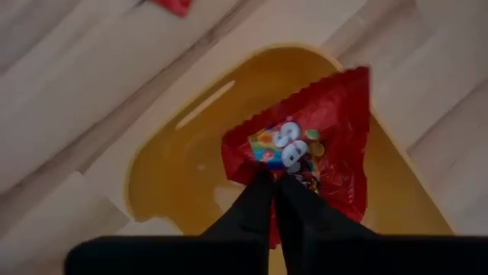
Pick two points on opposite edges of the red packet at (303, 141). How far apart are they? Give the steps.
Real size ≈ 5.9 cm
Edges: (223, 139), (365, 144)
Size in pixels = √((365 − 223)² + (144 − 139)²) = 142 px
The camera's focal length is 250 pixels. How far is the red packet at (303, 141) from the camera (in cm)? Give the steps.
Depth = focal length × real size / size in pixels = 250 × 5.9 / 142 = 10.4 cm
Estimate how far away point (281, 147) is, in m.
0.100
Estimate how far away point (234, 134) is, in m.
0.107
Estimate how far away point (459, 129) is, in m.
0.170
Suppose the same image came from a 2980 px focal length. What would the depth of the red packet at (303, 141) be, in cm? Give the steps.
Depth = focal length × real size / size in pixels = 2980 × 5.9 / 142 = 123.8 cm
